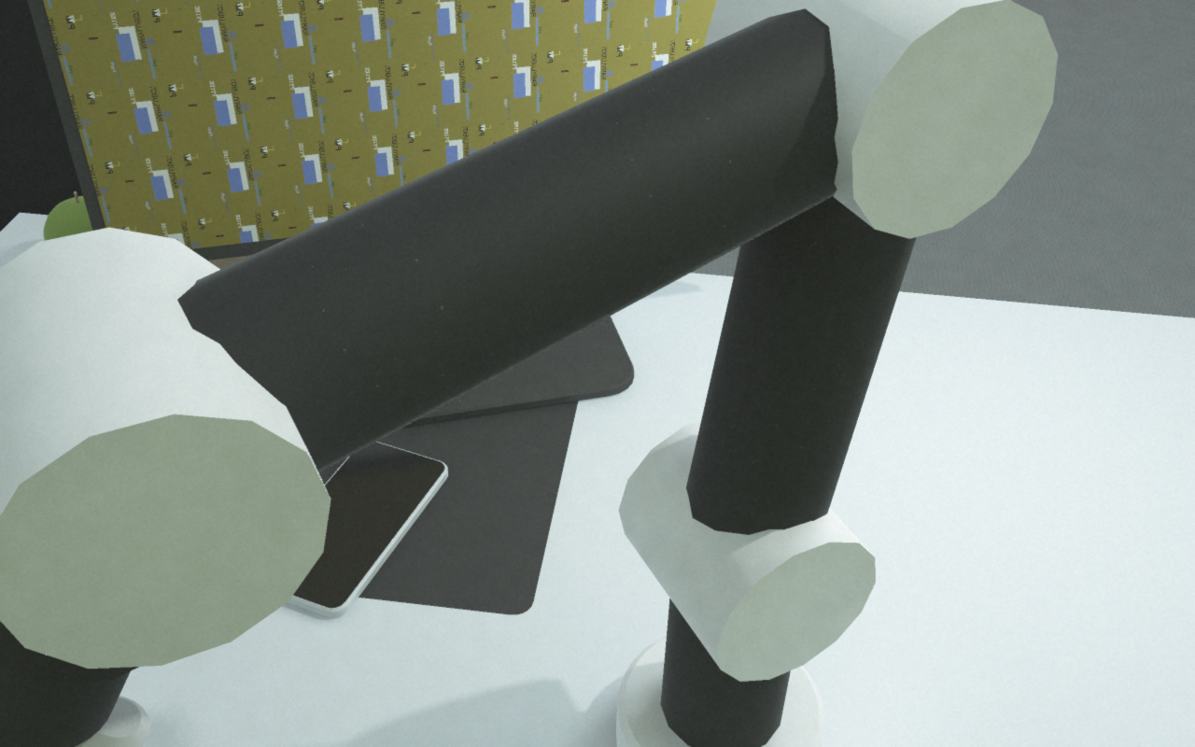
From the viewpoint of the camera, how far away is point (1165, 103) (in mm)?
3021

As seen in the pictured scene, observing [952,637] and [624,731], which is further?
[952,637]

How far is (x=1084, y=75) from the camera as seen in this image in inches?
123.79

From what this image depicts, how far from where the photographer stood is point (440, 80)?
82.3 cm

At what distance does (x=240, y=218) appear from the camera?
84.8cm

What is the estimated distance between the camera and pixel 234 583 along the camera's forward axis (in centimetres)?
33.6

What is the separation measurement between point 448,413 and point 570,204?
0.551m

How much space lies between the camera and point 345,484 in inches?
33.11

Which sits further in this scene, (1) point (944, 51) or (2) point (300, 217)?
(2) point (300, 217)

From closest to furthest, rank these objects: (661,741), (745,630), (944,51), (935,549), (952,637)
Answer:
(944,51), (745,630), (661,741), (952,637), (935,549)

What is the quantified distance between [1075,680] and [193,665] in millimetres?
540

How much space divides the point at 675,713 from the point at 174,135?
49.8cm

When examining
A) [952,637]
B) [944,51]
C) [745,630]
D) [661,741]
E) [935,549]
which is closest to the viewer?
[944,51]

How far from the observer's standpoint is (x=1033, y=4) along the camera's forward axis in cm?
353.0

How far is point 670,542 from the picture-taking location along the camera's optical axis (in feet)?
1.862

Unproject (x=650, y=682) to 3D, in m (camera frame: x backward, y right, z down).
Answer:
(-0.682, 0.030, 0.177)

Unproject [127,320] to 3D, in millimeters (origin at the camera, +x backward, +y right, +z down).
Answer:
(-325, -128, -14)

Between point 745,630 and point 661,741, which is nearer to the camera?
point 745,630

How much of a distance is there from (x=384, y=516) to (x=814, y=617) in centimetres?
35.4

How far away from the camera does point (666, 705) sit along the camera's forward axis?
2.155 feet

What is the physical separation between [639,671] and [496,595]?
129 millimetres

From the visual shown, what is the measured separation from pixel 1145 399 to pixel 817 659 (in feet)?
1.299

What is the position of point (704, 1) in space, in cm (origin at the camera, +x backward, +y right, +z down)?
(-83.7, 7.5, -26.2)
